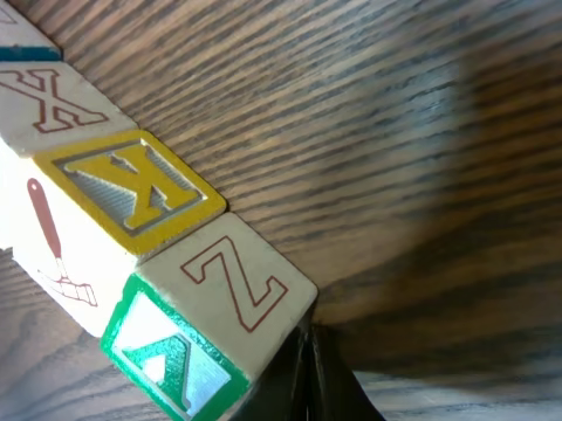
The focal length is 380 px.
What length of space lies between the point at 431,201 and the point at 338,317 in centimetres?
3.7

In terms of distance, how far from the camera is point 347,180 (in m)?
0.078

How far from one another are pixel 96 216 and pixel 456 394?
3.39 inches

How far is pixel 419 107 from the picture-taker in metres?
0.067

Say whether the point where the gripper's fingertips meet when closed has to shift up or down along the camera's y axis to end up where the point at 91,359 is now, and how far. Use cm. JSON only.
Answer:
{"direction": "down", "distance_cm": 2.5}

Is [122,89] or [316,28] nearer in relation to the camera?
[316,28]

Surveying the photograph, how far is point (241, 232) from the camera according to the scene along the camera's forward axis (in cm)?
9.2

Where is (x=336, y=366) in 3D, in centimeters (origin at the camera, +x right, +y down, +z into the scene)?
(1.0, 2.9, 7.0)

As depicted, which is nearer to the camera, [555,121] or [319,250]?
[555,121]

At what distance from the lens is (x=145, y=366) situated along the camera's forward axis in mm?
83

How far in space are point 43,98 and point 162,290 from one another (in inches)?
2.14

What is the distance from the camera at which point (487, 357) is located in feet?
0.254

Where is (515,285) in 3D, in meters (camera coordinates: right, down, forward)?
(0.045, 0.015, 0.070)

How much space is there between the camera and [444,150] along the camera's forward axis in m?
0.067

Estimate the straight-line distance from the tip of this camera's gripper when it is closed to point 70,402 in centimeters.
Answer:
14.4

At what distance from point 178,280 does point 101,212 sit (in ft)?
0.065

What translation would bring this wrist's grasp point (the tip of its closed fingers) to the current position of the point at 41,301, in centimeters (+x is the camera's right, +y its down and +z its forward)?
(-10.2, 0.2, 6.3)

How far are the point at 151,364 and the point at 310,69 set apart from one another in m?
0.069

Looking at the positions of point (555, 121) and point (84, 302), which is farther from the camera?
point (84, 302)

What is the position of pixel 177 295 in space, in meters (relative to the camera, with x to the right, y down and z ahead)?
(-0.020, 0.016, 0.074)

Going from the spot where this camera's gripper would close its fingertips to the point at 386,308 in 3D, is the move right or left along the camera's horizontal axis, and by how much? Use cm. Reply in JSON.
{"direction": "right", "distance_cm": 1.8}

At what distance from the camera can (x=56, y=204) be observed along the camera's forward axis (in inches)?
3.05

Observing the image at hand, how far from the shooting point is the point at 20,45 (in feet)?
0.308

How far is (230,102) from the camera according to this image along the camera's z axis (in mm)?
84
